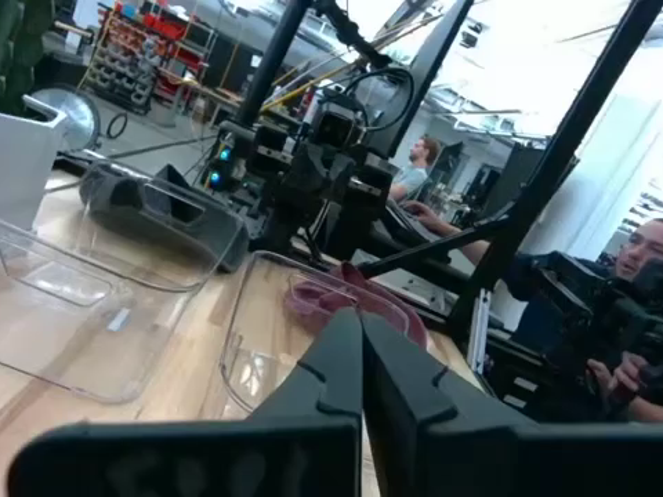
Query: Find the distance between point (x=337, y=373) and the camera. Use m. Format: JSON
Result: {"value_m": 0.07}
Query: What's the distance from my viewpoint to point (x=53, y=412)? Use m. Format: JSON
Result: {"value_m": 0.24}
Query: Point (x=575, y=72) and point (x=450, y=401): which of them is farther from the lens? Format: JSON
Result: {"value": "point (x=575, y=72)"}
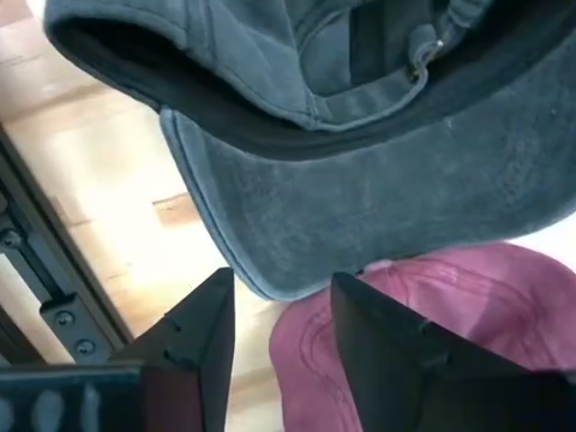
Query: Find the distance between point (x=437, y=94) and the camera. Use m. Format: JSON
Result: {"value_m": 0.17}
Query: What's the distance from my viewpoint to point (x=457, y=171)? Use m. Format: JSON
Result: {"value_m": 0.19}
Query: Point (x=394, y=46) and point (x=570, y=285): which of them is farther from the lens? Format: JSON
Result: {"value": "point (x=570, y=285)"}
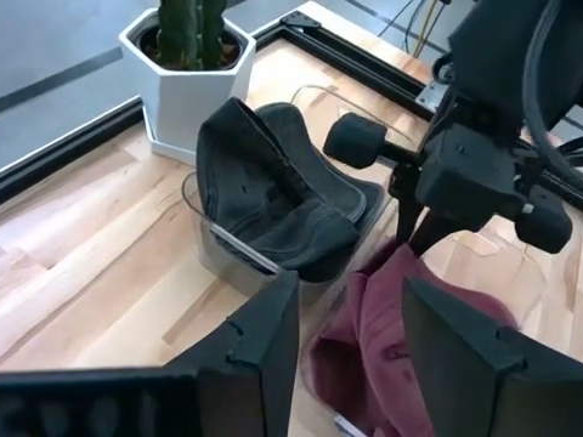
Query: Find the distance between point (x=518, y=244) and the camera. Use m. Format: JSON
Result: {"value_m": 0.56}
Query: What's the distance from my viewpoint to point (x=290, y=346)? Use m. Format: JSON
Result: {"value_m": 0.09}
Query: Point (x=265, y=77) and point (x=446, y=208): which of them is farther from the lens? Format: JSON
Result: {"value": "point (x=265, y=77)"}
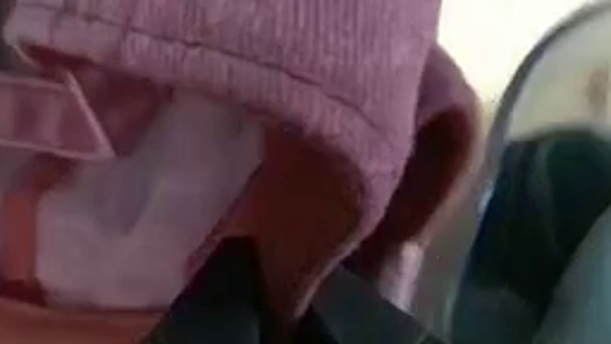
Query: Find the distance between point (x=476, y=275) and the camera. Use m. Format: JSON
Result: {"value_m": 0.18}
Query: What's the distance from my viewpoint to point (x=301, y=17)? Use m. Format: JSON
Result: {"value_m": 0.08}
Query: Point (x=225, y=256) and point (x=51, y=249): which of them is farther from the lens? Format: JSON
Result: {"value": "point (x=51, y=249)"}
